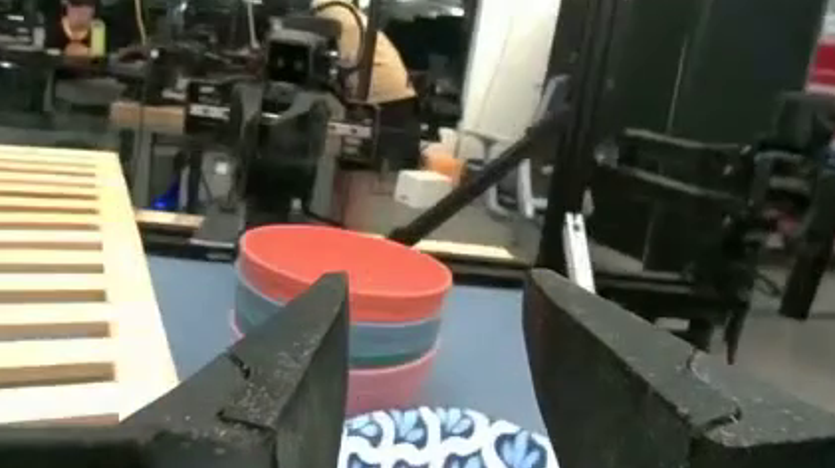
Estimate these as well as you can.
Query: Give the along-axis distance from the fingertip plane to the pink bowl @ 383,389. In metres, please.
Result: 0.262
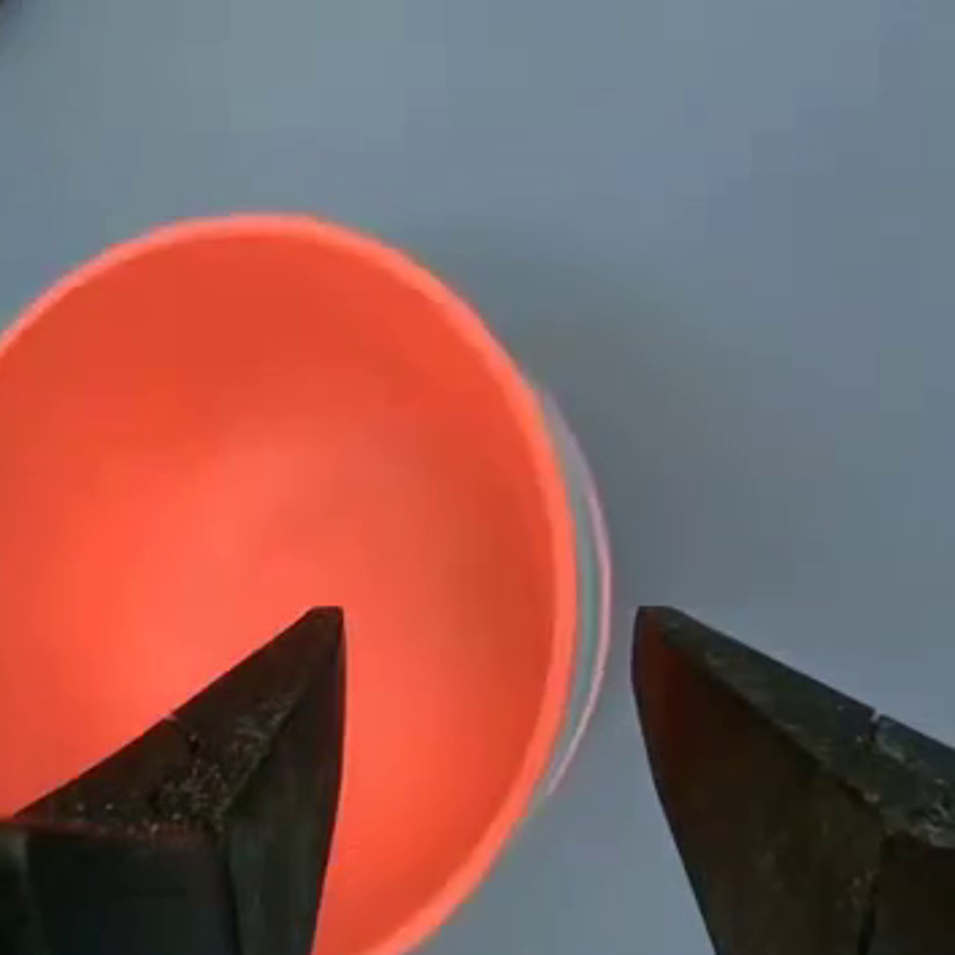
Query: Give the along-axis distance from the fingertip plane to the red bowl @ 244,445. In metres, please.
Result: 0.133
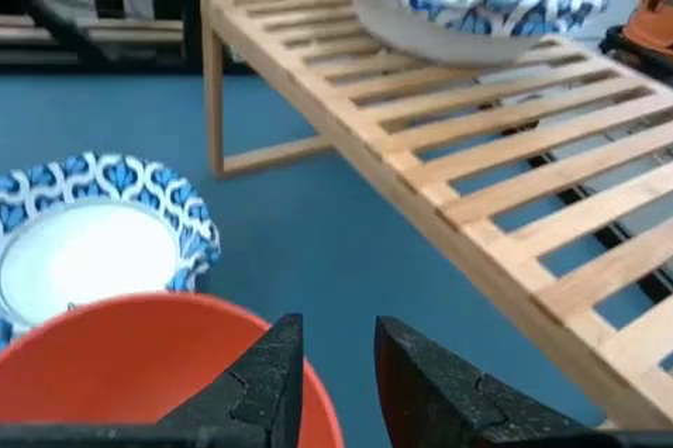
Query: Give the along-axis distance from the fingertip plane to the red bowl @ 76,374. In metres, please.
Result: 0.090
